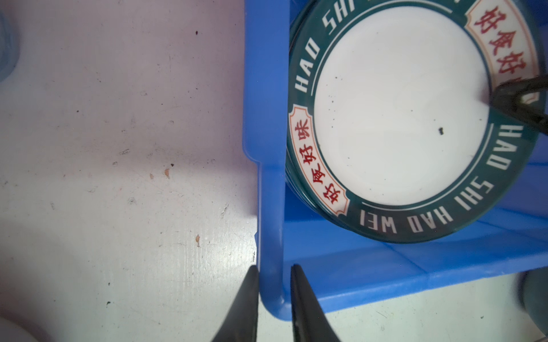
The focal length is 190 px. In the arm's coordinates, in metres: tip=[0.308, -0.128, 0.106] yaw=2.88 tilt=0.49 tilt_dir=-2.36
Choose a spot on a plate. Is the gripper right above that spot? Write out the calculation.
Plate: at (406, 158)
Where the gripper would land: (273, 278)
Gap right in the picture: about 0.127 m
Gap up in the picture: about 0.055 m
Picture right, in the arm's axes = (cos(yaw), sin(yaw)) = (cos(2.88), sin(2.88)) = (-0.966, 0.259)
Picture up, in the arm's axes = (-sin(yaw), cos(yaw)) = (-0.259, -0.966)
Move = gap right * picture right + gap up * picture up = 0.127 * (-0.966, 0.259) + 0.055 * (-0.259, -0.966) = (-0.137, -0.020) m
Target = tip + move = (0.308, -0.128) + (-0.137, -0.020) = (0.171, -0.148) m
Distance to move = sqrt((-0.137)^2 + (-0.020)^2) = 0.138 m
Lined up (within 0.02 m)? 0.138 >= 0.02, so no
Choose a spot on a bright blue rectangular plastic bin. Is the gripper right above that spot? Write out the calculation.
Bright blue rectangular plastic bin: at (358, 270)
Where the gripper would land: (273, 278)
Gap right in the picture: about 0.060 m
Gap up in the picture: about -0.012 m, after correcting for the viewing angle (in raw pixels, the point is above the landing spot)
Picture right, in the arm's axes = (cos(yaw), sin(yaw)) = (cos(2.88), sin(2.88)) = (-0.966, 0.259)
Picture up, in the arm's axes = (-sin(yaw), cos(yaw)) = (-0.259, -0.966)
Move = gap right * picture right + gap up * picture up = 0.060 * (-0.966, 0.259) + (-0.012) * (-0.259, -0.966) = (-0.055, 0.027) m
Target = tip + move = (0.308, -0.128) + (-0.055, 0.027) = (0.253, -0.101) m
Distance to move = sqrt((-0.055)^2 + 0.027^2) = 0.061 m
Lined up (within 0.02 m)? 0.061 >= 0.02, so no
